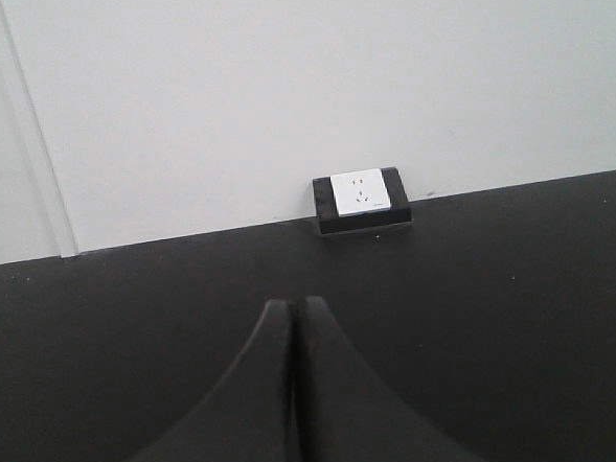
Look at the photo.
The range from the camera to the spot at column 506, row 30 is 80.2 cm.
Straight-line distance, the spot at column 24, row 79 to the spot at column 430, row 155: 65.7 cm.
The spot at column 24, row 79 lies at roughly 77.0 cm from the camera.
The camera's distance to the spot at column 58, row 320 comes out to 66.5 cm.
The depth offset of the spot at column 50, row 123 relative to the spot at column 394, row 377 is 32.0 cm.
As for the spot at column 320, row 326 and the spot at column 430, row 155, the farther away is the spot at column 430, row 155.
